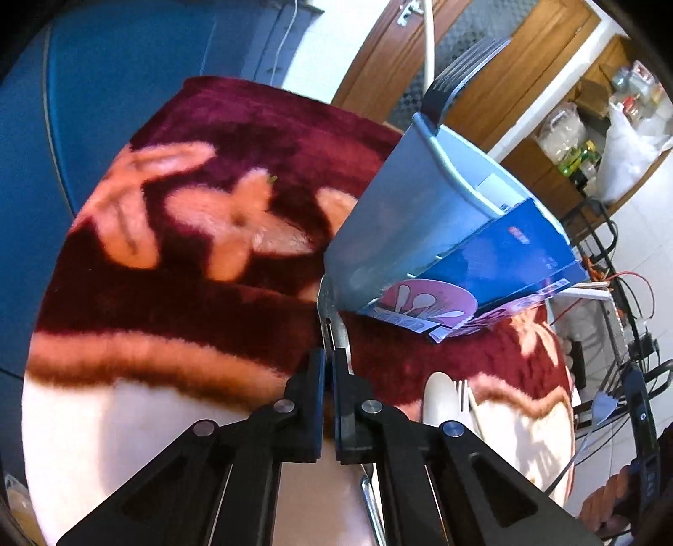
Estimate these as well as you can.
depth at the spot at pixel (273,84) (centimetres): 96.8
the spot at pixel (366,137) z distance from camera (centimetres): 30.0
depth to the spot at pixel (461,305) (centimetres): 12.1
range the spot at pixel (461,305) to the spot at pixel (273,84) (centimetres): 136.2
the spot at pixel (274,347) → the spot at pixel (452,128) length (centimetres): 145.8
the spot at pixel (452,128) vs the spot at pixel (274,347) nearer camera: spot at pixel (274,347)
